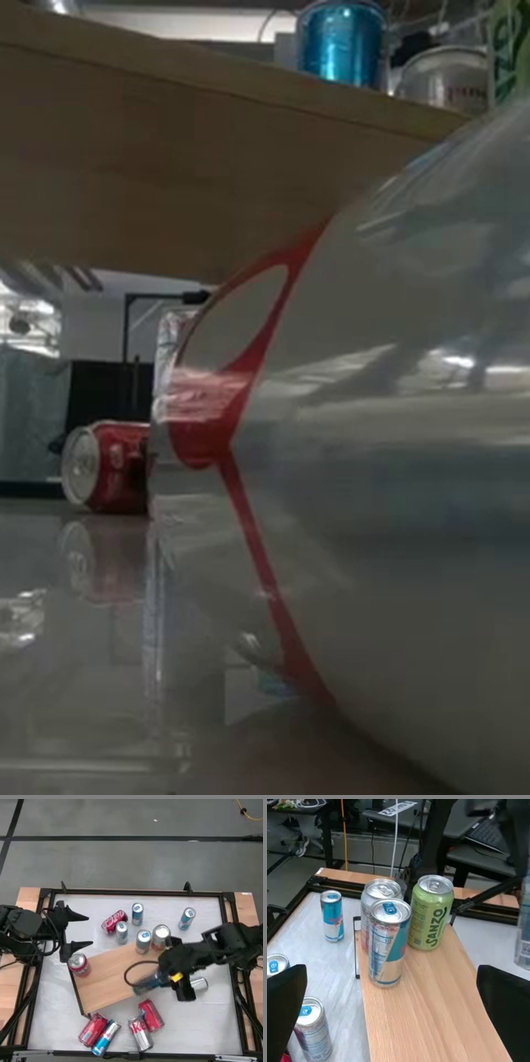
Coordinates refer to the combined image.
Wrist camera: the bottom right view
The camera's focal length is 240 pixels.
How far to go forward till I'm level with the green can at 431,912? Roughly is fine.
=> 26 cm
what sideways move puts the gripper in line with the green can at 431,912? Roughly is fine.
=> right: 9 cm
